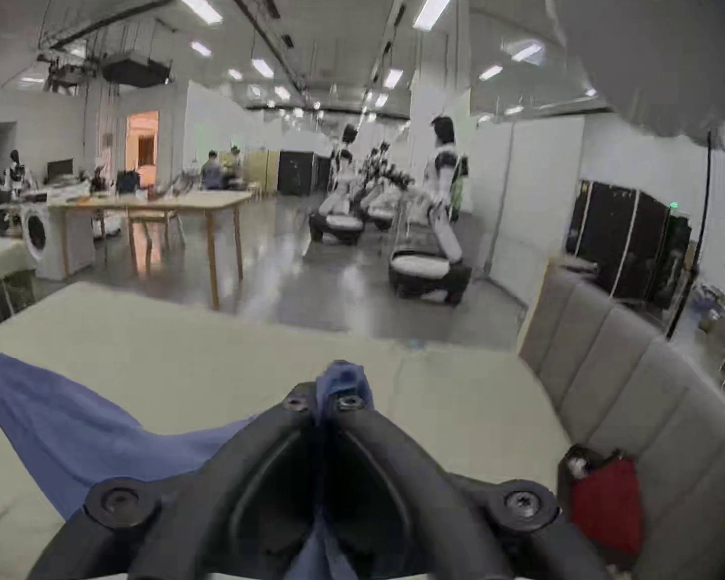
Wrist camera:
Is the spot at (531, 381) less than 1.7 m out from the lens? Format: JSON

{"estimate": true}

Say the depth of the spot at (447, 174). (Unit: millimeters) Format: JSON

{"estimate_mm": 2009}

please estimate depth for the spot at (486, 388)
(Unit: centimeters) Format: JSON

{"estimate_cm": 79.6}

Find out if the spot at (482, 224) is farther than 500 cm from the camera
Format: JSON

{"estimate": false}

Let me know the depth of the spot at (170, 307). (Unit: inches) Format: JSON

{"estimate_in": 36.7}

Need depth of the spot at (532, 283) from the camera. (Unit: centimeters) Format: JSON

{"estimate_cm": 241.1}

